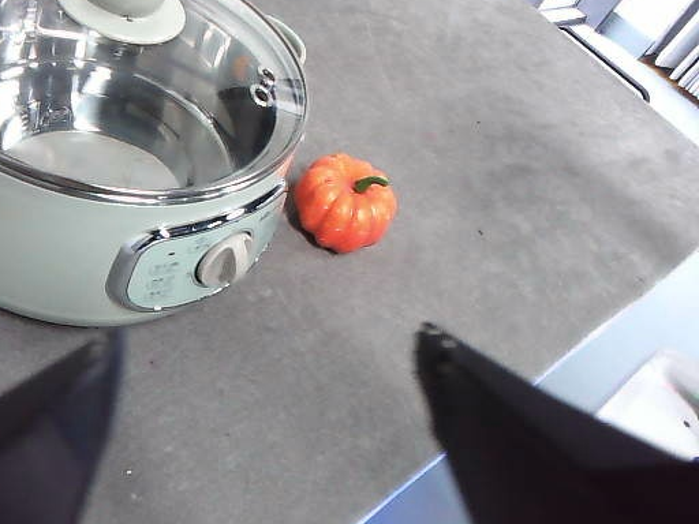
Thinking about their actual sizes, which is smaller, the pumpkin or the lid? The pumpkin
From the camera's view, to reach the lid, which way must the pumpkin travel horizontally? Left
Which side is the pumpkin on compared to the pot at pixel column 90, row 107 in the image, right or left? Right
